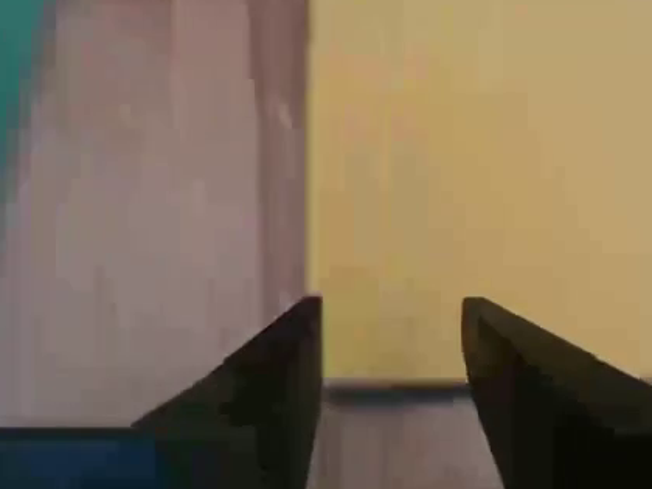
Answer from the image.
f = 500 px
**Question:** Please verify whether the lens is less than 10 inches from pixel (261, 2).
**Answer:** yes

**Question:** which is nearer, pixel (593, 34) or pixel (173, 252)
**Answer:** Pixel (173, 252), I think.

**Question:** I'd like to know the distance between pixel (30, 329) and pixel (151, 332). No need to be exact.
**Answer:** About 1 inch, straight-line.

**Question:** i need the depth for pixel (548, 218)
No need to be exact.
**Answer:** Roughly 6 inches from the viewpoint.

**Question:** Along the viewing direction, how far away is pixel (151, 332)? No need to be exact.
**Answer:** About 5 inches.

